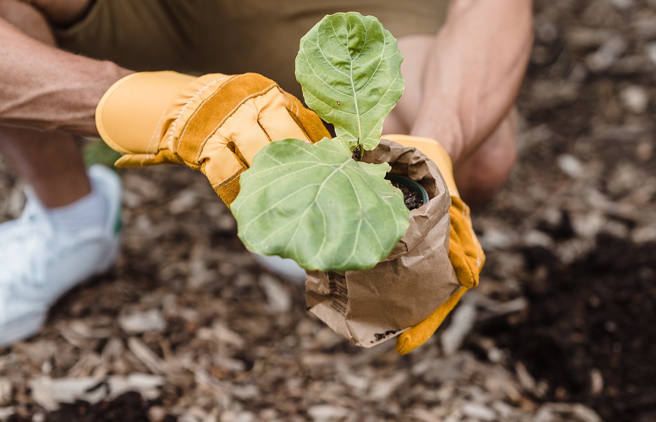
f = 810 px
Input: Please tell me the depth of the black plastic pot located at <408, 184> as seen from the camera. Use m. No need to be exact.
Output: About 0.72 meters
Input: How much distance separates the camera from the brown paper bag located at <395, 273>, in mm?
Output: About 662 millimeters
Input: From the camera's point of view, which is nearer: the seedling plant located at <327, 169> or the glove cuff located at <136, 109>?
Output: The seedling plant
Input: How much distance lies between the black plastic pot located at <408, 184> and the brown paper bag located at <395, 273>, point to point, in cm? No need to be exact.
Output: About 9 centimeters
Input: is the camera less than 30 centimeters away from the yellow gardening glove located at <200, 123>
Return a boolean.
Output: False
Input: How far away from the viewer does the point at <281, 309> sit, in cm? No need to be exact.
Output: About 107 centimeters
